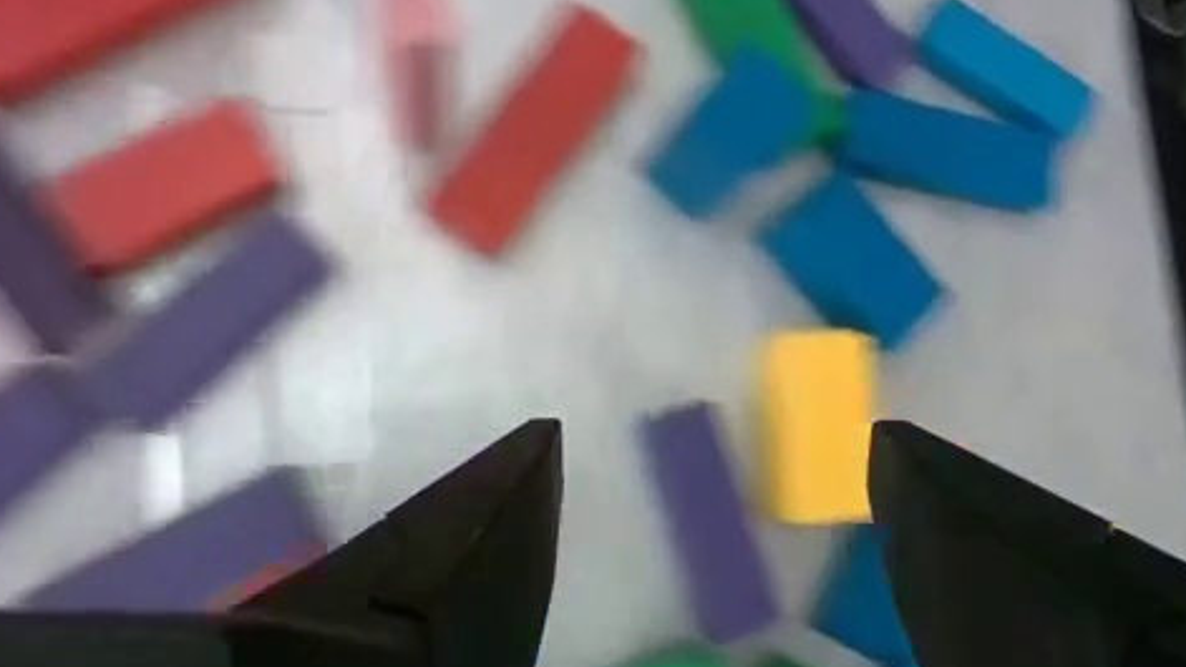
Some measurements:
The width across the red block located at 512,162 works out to 2.8 centimetres.
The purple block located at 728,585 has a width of 2.6 centimetres.
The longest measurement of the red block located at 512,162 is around 9.0 centimetres.
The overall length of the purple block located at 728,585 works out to 7.4 centimetres.
